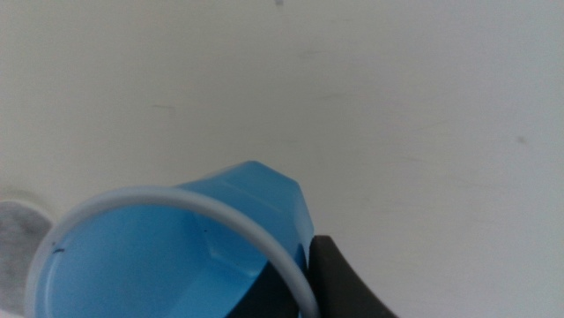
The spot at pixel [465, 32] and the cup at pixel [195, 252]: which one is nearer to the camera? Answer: The cup at pixel [195, 252]
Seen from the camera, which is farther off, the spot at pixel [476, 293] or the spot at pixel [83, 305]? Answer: The spot at pixel [476, 293]
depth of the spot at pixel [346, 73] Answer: Approximately 0.25 metres
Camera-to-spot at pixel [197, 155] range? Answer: Approximately 0.27 metres
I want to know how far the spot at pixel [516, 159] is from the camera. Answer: Approximately 0.24 metres
